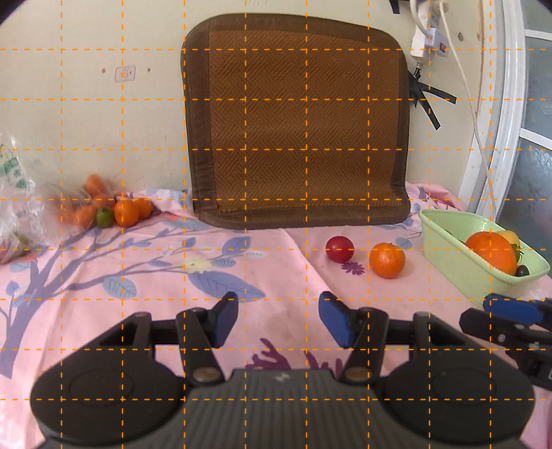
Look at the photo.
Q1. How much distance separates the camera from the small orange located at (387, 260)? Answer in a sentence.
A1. The small orange located at (387, 260) is at a depth of 23.7 cm.

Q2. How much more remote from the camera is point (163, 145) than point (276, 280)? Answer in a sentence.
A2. From the viewpoint, point (163, 145) is farther than point (276, 280) by approximately 11.1 cm.

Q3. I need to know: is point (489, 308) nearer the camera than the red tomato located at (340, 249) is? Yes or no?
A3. yes

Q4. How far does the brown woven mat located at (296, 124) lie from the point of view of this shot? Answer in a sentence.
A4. From the viewpoint of this photo, the brown woven mat located at (296, 124) is 36.0 cm away.

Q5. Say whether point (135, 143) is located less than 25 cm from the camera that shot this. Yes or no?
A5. no

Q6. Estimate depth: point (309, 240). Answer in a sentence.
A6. Looking through the camera, point (309, 240) is about 30.5 cm away.

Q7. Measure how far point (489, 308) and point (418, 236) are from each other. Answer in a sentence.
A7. The real-world distance between point (489, 308) and point (418, 236) is approximately 20.8 cm.

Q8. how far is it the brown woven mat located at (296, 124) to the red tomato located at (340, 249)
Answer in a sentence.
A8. The segment joining the brown woven mat located at (296, 124) and the red tomato located at (340, 249) has a length of 21.2 cm.

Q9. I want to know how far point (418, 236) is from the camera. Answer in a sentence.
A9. Point (418, 236) has a depth from the camera of 35.0 cm.

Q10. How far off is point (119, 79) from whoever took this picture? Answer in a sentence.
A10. Point (119, 79) sits 26.6 cm from the camera.

